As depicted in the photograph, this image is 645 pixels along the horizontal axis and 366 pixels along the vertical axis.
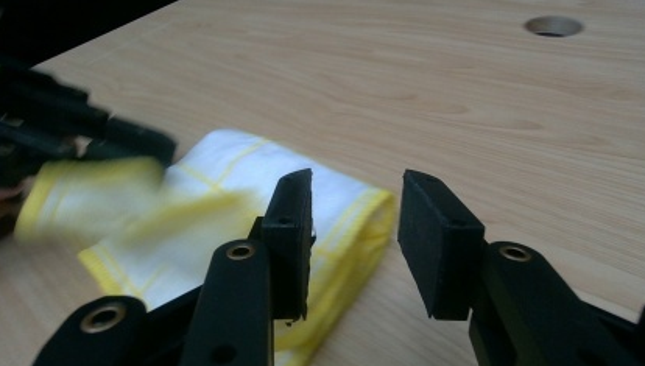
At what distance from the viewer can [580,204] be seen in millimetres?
181

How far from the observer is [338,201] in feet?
0.546

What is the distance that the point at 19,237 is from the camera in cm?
22.6

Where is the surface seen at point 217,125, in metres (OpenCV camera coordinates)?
(-0.089, -0.049, 0.287)

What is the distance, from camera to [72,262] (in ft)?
0.670

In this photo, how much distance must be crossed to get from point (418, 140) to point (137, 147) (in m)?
0.179

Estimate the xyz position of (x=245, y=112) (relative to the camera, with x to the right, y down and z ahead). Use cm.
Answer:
(-6.7, -6.1, 29.4)

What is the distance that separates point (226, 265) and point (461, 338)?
12.2 centimetres

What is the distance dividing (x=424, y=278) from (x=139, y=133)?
0.185 metres

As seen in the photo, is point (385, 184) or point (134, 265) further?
point (385, 184)

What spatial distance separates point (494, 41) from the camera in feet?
1.051

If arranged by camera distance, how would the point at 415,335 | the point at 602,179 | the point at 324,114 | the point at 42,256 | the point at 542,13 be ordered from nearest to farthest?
the point at 415,335 < the point at 602,179 < the point at 42,256 < the point at 324,114 < the point at 542,13

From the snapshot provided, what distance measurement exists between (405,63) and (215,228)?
23.2cm

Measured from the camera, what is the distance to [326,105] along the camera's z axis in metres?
0.284

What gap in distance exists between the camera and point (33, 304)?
18.7 centimetres

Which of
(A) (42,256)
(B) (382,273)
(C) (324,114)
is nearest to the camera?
(B) (382,273)

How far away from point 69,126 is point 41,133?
0.83 inches

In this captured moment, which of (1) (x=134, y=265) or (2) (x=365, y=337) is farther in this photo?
(1) (x=134, y=265)

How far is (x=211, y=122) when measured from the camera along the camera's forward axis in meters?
0.291

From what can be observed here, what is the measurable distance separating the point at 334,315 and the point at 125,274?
110 millimetres

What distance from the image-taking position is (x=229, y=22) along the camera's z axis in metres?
0.464

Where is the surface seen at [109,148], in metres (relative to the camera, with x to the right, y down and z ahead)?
(-0.116, -0.019, 0.184)

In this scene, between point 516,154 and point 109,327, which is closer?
point 109,327
